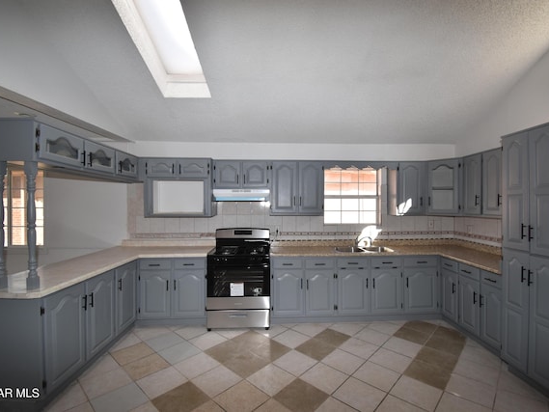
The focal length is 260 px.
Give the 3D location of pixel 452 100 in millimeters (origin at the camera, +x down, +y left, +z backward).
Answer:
(-1317, -2240, -3233)

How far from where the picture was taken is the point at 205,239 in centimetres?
396

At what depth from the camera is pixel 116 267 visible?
2871 mm

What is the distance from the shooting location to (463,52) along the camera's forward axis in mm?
2620

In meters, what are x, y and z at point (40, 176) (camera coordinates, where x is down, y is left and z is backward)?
(-0.44, 3.46, -3.96)

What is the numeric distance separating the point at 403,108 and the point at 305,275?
2.51 meters

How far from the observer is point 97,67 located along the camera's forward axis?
280cm

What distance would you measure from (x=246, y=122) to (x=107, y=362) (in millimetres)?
3091

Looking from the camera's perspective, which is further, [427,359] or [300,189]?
[300,189]

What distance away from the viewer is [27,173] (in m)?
2.05

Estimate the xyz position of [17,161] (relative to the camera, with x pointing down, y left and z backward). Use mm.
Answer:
(-341, 1977, -2071)

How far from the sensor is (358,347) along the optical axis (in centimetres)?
277

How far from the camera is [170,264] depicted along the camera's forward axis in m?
3.30

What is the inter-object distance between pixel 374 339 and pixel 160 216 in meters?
3.12

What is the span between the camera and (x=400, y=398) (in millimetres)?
2036

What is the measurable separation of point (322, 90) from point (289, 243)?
217cm

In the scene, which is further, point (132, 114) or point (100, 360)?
point (132, 114)

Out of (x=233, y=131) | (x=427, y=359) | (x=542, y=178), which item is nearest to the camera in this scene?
(x=542, y=178)

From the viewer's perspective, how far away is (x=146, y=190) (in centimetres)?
366

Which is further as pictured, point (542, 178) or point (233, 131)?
point (233, 131)

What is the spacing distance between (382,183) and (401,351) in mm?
2372

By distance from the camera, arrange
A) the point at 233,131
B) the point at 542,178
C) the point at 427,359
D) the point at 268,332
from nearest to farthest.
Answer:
the point at 542,178 → the point at 427,359 → the point at 268,332 → the point at 233,131

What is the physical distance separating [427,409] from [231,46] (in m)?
3.49
